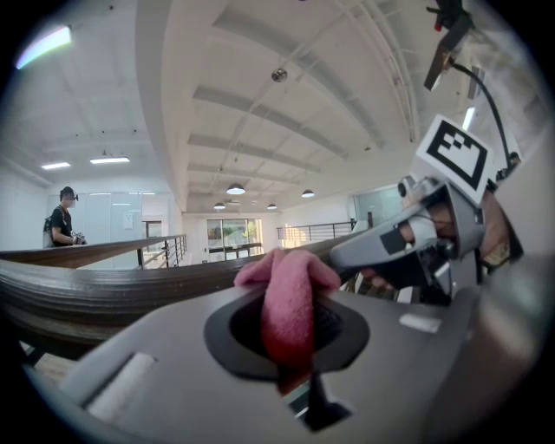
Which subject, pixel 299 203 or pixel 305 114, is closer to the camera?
pixel 305 114

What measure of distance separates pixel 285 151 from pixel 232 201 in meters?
3.761

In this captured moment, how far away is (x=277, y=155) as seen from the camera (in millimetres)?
4615

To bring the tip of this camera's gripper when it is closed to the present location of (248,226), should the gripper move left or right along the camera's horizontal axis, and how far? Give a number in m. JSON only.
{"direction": "left", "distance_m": 1.739}

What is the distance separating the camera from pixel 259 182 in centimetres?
660.3

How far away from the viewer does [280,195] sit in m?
7.776

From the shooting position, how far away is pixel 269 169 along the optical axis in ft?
18.282

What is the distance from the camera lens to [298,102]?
2.450m

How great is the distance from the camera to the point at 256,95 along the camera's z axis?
2153mm

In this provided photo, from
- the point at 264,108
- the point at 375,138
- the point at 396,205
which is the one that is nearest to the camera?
the point at 264,108

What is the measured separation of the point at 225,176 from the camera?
17.977ft

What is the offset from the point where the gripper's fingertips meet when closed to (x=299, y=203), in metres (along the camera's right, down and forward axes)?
(1.089, -0.762, 6.824)

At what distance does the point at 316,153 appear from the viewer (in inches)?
187.28

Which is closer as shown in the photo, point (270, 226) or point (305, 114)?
point (305, 114)

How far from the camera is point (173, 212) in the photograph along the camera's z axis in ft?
11.875

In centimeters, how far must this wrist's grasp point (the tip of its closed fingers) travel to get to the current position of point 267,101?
347.7

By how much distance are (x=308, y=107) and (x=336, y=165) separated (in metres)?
3.422

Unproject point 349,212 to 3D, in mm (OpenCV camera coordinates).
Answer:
(3114, -159, 5414)

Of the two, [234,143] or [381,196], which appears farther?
[381,196]

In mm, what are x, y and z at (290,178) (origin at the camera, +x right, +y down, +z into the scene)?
(617, -2020, 6693)

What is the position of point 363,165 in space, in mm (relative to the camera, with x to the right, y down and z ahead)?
(3436, -2088, 4565)

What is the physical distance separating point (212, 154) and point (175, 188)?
193.1 cm

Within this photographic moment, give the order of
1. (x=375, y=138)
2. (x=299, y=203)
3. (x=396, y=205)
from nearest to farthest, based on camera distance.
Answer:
(x=375, y=138), (x=396, y=205), (x=299, y=203)

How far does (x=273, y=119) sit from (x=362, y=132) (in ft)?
8.662

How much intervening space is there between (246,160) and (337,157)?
3850 millimetres

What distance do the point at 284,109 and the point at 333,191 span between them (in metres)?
4.049
